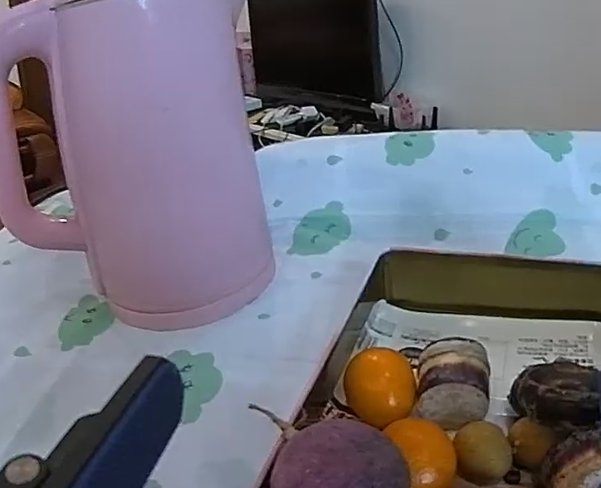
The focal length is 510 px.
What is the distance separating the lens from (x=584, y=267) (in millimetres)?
260

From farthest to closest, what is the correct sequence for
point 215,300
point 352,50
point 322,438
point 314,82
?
point 314,82 → point 352,50 → point 215,300 → point 322,438

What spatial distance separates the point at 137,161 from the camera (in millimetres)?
291

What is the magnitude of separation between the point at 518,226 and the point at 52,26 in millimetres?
371

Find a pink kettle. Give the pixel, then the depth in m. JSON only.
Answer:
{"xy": [153, 145], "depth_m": 0.289}

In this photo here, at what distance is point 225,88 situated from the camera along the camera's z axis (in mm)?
307

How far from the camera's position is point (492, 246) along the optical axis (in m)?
0.378

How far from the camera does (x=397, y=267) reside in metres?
0.309

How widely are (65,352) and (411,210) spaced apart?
29.0 centimetres

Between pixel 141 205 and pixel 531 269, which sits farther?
pixel 141 205

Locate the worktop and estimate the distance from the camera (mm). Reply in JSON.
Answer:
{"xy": [569, 195], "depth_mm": 389}

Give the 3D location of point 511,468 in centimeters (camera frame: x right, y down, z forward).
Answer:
(8.9, 10.1, 19.5)

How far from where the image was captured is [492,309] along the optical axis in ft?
0.998

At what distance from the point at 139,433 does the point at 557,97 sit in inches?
61.27

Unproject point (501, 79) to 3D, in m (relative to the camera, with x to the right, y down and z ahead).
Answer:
(0.632, -0.529, 1.468)

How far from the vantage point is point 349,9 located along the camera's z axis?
1.690 meters

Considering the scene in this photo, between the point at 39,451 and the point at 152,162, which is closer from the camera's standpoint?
the point at 39,451

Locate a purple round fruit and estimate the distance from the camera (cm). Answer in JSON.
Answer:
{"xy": [338, 483], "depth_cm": 14.9}

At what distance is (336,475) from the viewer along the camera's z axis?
0.151 metres
